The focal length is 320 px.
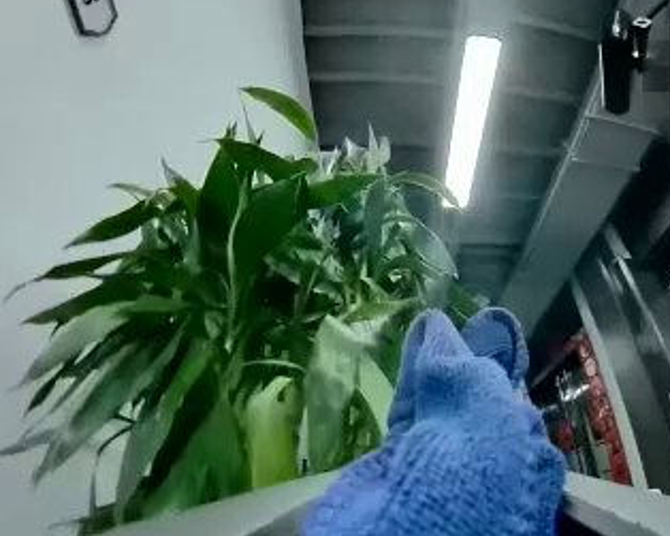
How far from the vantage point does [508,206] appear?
248.4 cm

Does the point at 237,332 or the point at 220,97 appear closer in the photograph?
the point at 237,332

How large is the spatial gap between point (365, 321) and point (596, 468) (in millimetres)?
4137

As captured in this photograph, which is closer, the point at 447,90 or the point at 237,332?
the point at 237,332

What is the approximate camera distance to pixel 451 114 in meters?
1.793

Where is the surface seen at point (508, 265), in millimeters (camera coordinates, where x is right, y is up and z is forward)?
(1792, 57, 3025)

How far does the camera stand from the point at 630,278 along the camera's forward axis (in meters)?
1.532

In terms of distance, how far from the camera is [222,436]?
8.58 inches

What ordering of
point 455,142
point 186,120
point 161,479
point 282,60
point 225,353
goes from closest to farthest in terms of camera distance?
point 161,479, point 225,353, point 186,120, point 282,60, point 455,142

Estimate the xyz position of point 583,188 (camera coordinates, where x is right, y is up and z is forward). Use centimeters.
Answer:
(170.9, 63.1, 181.9)

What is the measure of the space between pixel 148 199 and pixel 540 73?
2273 mm

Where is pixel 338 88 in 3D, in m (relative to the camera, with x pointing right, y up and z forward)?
(-0.028, 1.180, 2.066)

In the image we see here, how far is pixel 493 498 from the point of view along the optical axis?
57 millimetres

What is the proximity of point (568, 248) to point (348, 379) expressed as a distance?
2.867 m

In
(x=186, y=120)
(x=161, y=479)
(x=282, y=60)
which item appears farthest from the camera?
(x=282, y=60)

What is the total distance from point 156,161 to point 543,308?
3560mm

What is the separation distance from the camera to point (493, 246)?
2.864m

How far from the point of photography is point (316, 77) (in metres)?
1.996

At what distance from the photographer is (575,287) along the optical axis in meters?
2.701

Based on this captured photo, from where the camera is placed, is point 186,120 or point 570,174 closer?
point 186,120

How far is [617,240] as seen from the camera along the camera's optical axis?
2.135 m

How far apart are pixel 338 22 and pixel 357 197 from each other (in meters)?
1.873

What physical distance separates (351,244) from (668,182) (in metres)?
2.804
